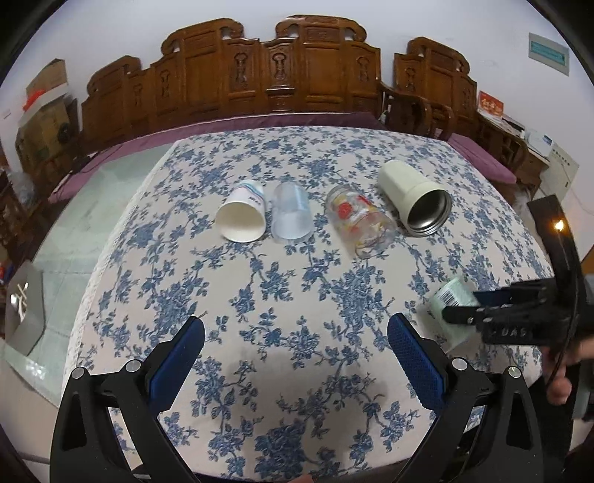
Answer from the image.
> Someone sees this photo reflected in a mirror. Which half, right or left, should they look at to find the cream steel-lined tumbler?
left
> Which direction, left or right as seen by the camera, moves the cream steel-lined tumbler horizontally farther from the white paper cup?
right
